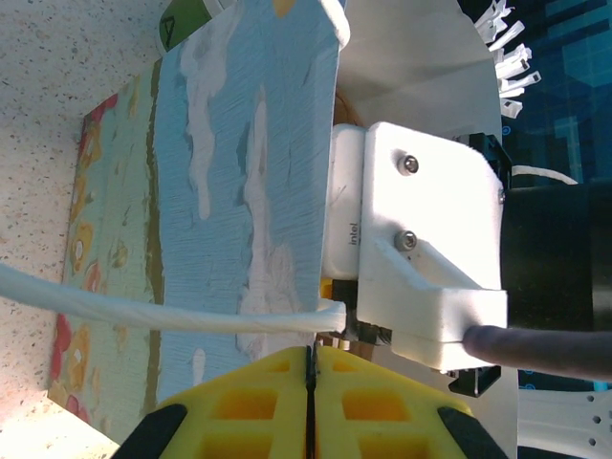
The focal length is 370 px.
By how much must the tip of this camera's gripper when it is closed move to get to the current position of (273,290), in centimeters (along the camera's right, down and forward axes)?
(-1.0, -1.7, 1.1)

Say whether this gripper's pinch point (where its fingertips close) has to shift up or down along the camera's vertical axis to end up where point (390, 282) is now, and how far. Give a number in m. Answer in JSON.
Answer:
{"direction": "up", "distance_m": 0.022}

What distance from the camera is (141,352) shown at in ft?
0.557

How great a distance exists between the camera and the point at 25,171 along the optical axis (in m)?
0.263

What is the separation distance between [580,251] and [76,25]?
1.204 feet

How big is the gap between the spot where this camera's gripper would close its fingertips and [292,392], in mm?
27

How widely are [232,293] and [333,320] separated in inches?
1.80

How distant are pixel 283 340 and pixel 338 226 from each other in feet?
0.116

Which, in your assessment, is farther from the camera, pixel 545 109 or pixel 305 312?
pixel 545 109

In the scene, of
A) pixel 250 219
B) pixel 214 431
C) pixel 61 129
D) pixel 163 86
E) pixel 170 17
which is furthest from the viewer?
pixel 170 17

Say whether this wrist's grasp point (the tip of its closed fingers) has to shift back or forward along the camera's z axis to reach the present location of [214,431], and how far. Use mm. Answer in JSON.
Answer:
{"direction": "back", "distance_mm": 37}

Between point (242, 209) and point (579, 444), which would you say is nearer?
point (242, 209)

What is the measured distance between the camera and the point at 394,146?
94 mm

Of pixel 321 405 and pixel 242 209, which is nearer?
pixel 321 405

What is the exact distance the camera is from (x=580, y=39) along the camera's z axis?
0.645m

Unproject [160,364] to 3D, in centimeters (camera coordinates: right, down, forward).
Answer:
(-6.1, 5.7, 15.5)

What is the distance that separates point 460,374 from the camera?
13.1cm

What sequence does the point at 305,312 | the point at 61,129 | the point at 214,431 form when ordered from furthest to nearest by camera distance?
the point at 61,129 → the point at 305,312 → the point at 214,431

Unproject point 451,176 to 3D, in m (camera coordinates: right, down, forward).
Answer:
(0.041, -0.015, 0.104)

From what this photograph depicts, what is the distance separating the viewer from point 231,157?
127mm

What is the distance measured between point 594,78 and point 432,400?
79.6 centimetres

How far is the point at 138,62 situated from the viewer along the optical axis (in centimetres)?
33.0

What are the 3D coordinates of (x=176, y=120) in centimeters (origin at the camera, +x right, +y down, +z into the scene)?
(-5.5, -4.6, 15.6)

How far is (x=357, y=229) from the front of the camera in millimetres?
92

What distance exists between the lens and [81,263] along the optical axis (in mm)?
244

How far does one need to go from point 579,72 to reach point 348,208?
777 millimetres
